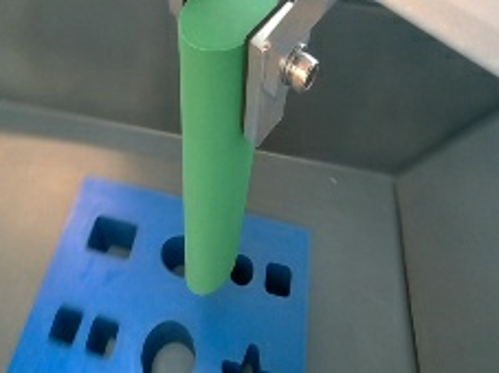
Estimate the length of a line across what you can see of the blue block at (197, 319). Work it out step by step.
Physical span ≈ 23.1 cm
Edge pixels: (30, 312), (307, 324)
Apparent span = √((307 − 30)² + (324 − 312)²) = 277 px
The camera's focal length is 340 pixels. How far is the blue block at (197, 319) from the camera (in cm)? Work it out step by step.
Depth = focal length × physical span / apparent span = 340 × 23.1 / 277 = 28.4 cm
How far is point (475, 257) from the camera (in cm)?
30.7
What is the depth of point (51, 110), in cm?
46.0
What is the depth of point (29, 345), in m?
0.274
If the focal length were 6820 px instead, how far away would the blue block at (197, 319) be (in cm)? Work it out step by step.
Depth = focal length × physical span / apparent span = 6820 × 23.1 / 277 = 568.7 cm
